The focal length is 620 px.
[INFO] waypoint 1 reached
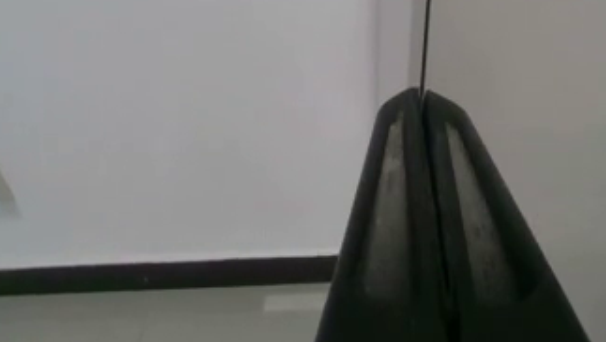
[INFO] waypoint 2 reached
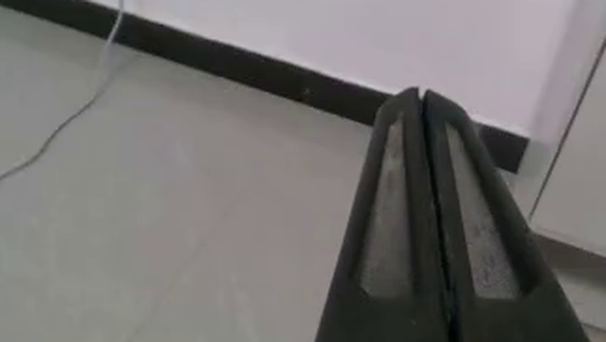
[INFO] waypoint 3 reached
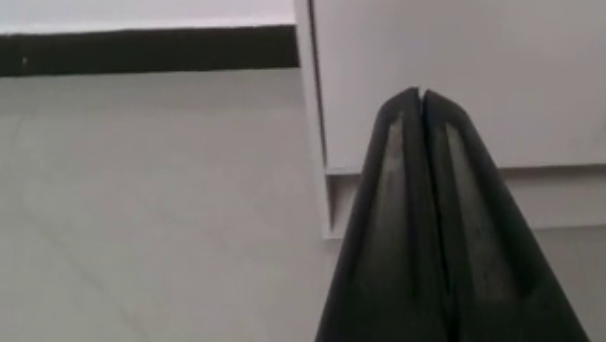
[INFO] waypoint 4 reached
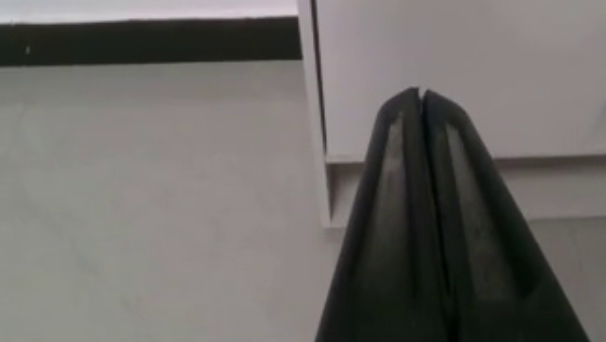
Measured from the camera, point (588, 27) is 17.5 inches away.
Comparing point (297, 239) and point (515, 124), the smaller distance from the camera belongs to point (515, 124).
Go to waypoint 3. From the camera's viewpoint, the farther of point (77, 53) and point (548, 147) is point (77, 53).
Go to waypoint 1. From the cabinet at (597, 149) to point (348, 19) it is 14.2 inches.
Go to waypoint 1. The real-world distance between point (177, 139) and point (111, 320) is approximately 15.1 inches.
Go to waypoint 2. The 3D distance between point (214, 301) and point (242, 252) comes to 3.4 inches.
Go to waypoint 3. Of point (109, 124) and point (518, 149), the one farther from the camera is point (109, 124).
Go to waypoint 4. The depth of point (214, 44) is 32.5 inches.
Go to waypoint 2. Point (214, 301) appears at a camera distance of 32.8 inches.
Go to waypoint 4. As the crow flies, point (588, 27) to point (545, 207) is 11.6 inches.
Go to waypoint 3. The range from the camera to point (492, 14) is 16.6 inches.
